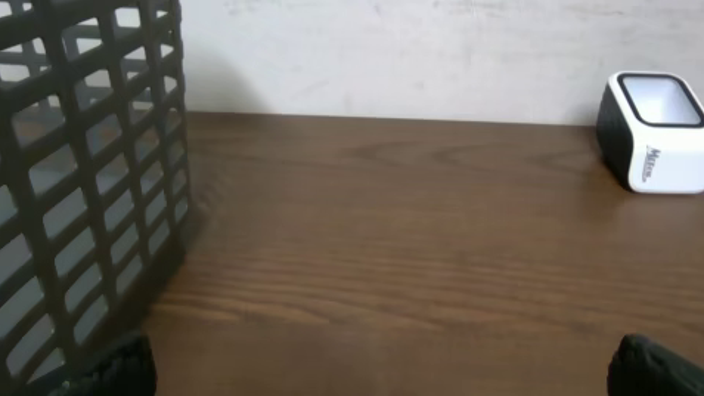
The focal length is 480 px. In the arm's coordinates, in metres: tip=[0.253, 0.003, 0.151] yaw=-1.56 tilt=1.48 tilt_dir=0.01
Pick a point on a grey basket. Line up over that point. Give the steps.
Grey basket: pixel (11, 39)
Where the gripper would land: below the picture
Error right in the picture ≈ -0.134 m
Error up in the picture ≈ 0.110 m
Picture right, in the arm's axes = (cos(yaw), sin(yaw)) = (cos(-1.56), sin(-1.56)) = (0.011, -1.000)
Picture up, in the arm's axes = (-sin(yaw), cos(yaw)) = (1.000, 0.011)
Move = error right × picture right + error up × picture up = -0.134 × (0.011, -1.000) + 0.110 × (1.000, 0.011) = (0.109, 0.135) m
Goal = tip + move = (0.253, 0.003) + (0.109, 0.135) = (0.362, 0.138) m
Distance to move = √(0.109² + 0.135²) = 0.174 m
Lined up before the move (within 0.02 m)? 0.174 ≥ 0.02, so no
